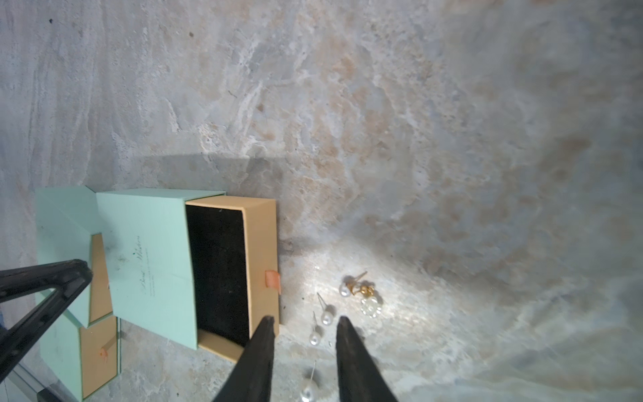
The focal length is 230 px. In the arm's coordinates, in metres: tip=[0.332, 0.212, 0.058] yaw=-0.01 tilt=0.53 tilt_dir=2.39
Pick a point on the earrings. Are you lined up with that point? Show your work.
Earrings: pixel (327, 318)
Spot straight below the gripper: (339, 282)
Gap right in the image ~ -0.006 m
Gap up in the image ~ -0.021 m
Image right, in the arm's axes = (cos(yaw), sin(yaw)) = (cos(-0.01), sin(-0.01)) = (1.000, -0.010)
Image up, in the arm's axes = (-sin(yaw), cos(yaw)) = (0.010, 1.000)
Move = gap right * image right + gap up * image up = -0.006 * (1.000, -0.010) + (-0.021) * (0.010, 1.000) = (-0.006, -0.021) m
Target = tip + move = (0.332, 0.212) + (-0.006, -0.021) = (0.326, 0.191) m
Distance to move = sqrt((-0.006)**2 + (-0.021)**2) = 0.022 m
Lined up (within 0.02 m)? 0.022 >= 0.02, so no
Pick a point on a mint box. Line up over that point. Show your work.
Mint box: pixel (150, 264)
Spot straight below the gripper: (339, 282)
Gap right in the image ~ -0.119 m
Gap up in the image ~ 0.004 m
Image right, in the arm's axes = (cos(yaw), sin(yaw)) = (cos(-0.01), sin(-0.01)) = (1.000, -0.010)
Image up, in the arm's axes = (-sin(yaw), cos(yaw)) = (0.010, 1.000)
Move = gap right * image right + gap up * image up = -0.119 * (1.000, -0.010) + 0.004 * (0.010, 1.000) = (-0.119, 0.005) m
Target = tip + move = (0.332, 0.212) + (-0.119, 0.005) = (0.213, 0.217) m
Distance to move = sqrt((-0.119)**2 + 0.005**2) = 0.119 m
Lined up before moving (within 0.02 m)? 0.119 >= 0.02, so no
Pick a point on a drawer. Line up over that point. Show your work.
Drawer: pixel (259, 244)
Spot straight below the gripper: (339, 282)
Gap right in the image ~ -0.040 m
Gap up in the image ~ 0.024 m
Image right, in the arm's axes = (cos(yaw), sin(yaw)) = (cos(-0.01), sin(-0.01)) = (1.000, -0.010)
Image up, in the arm's axes = (-sin(yaw), cos(yaw)) = (0.010, 1.000)
Move = gap right * image right + gap up * image up = -0.040 * (1.000, -0.010) + 0.024 * (0.010, 1.000) = (-0.040, 0.024) m
Target = tip + move = (0.332, 0.212) + (-0.040, 0.024) = (0.292, 0.236) m
Distance to move = sqrt((-0.040)**2 + 0.024**2) = 0.047 m
Lined up before moving (within 0.02 m)? 0.047 >= 0.02, so no
